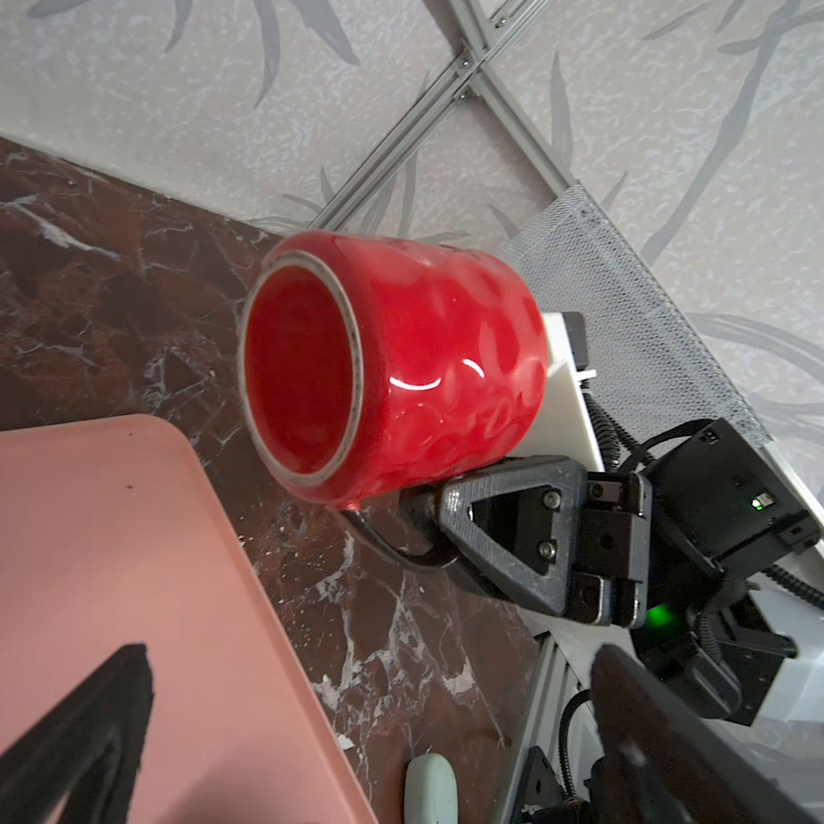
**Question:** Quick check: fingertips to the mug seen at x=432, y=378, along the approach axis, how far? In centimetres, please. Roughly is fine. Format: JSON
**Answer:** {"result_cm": 6}

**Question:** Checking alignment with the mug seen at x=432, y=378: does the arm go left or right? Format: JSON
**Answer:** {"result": "right"}

